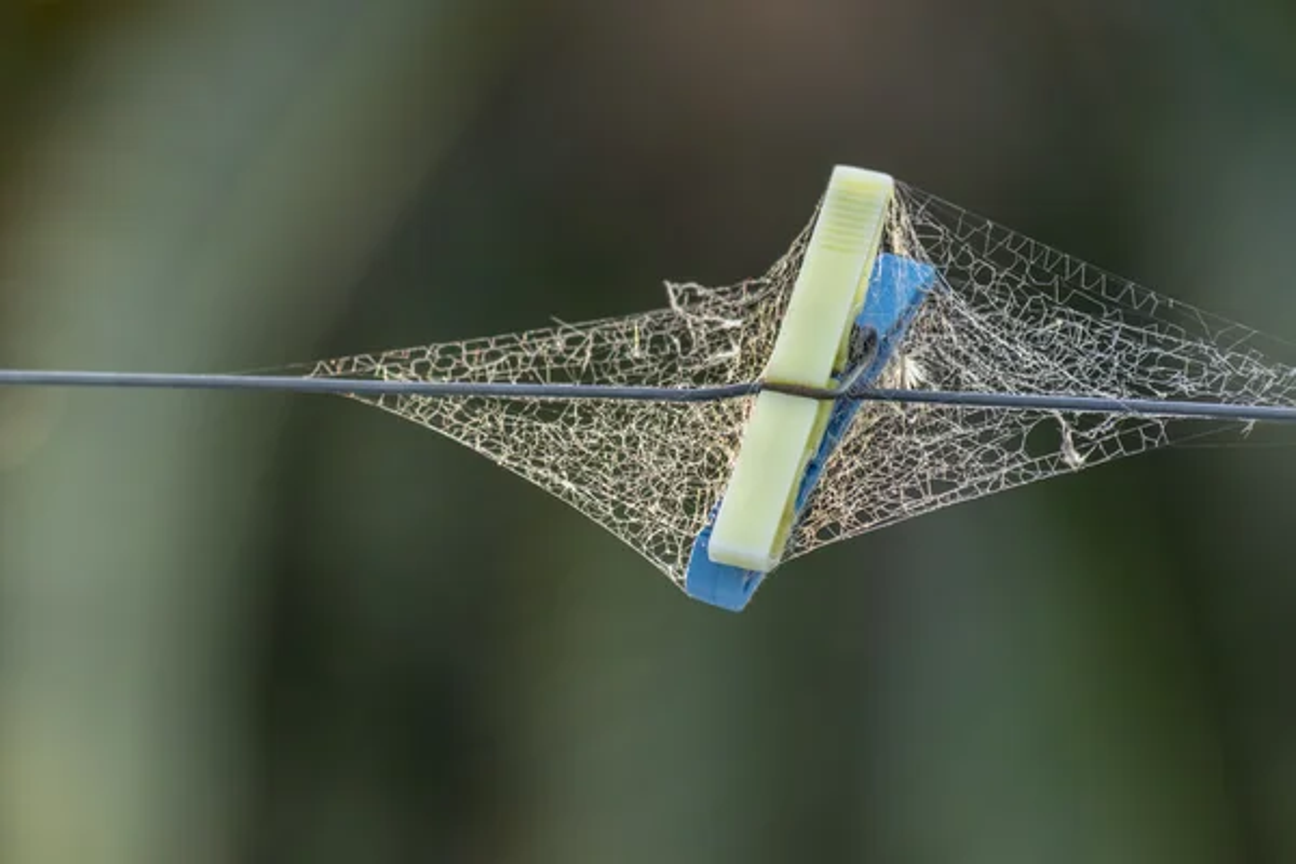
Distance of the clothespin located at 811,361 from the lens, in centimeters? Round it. Around 26 centimeters.
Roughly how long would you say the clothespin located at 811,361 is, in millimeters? Around 78 millimeters, longest side.
